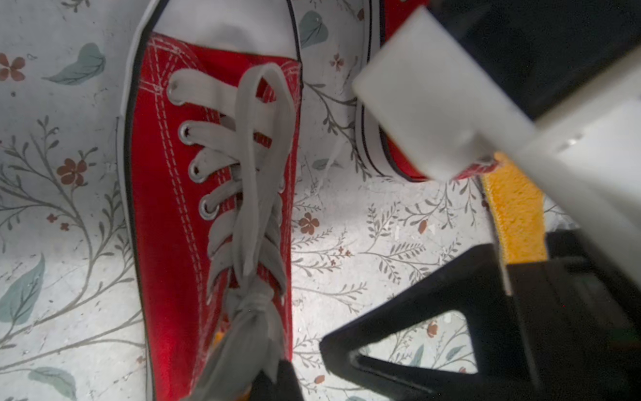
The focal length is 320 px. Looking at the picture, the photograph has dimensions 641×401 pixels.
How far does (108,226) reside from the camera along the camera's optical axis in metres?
0.15

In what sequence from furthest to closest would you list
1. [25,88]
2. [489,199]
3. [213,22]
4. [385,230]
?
[489,199] → [385,230] → [213,22] → [25,88]

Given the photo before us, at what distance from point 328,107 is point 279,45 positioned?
4.8 centimetres

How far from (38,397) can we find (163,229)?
4.00 inches

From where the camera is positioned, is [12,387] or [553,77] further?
[12,387]

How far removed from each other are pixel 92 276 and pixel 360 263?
0.545ft

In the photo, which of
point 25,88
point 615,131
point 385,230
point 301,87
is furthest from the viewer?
point 385,230

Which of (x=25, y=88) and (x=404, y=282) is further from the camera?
(x=404, y=282)

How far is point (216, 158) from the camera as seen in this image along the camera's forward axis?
14.3 cm

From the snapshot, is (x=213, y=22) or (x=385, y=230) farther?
(x=385, y=230)

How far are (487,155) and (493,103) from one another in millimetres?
12

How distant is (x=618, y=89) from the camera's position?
0.208ft

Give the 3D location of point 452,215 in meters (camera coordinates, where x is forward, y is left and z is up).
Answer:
(0.285, -0.105, -0.011)

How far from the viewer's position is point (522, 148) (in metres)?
0.07

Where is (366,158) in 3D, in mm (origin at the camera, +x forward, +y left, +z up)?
(222, -29, 26)

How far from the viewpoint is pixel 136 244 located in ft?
0.47

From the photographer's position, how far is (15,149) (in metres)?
0.13

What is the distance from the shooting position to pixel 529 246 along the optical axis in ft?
1.03

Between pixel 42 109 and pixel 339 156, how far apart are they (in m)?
0.17

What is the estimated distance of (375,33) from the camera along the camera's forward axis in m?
0.21

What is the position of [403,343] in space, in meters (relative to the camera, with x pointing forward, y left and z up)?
(0.265, -0.061, -0.102)

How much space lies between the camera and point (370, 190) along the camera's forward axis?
23.8 cm

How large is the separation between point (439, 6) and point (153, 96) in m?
0.11
